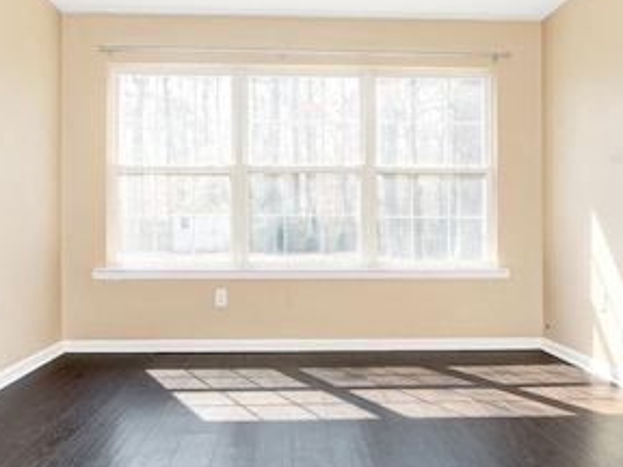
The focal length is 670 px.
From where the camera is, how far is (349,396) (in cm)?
370

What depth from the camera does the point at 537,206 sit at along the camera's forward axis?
5144 millimetres

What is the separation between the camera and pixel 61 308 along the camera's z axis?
490 cm

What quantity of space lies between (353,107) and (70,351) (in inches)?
110

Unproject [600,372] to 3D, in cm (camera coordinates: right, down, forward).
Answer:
(182, 88, 425)

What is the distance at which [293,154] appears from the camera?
16.6 feet

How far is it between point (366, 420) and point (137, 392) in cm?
136

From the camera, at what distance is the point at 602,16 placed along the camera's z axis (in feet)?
13.6

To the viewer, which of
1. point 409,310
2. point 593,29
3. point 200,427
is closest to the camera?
point 200,427

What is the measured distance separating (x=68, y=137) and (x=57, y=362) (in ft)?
5.35

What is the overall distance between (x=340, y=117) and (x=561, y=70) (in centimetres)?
161

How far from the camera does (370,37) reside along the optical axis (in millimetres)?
5019

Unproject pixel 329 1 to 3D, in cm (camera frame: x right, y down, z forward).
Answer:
(12, -162, 462)

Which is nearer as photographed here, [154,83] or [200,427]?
[200,427]

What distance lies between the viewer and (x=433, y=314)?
5.07 metres

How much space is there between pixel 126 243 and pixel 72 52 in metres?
1.46

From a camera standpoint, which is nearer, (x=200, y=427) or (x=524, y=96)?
(x=200, y=427)

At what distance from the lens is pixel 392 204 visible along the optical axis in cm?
510

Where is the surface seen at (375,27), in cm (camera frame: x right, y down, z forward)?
(48, -156, 502)

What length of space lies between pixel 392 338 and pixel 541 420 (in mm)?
1836

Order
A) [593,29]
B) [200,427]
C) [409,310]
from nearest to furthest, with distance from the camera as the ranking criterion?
[200,427] < [593,29] < [409,310]

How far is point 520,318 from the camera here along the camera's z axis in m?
5.13
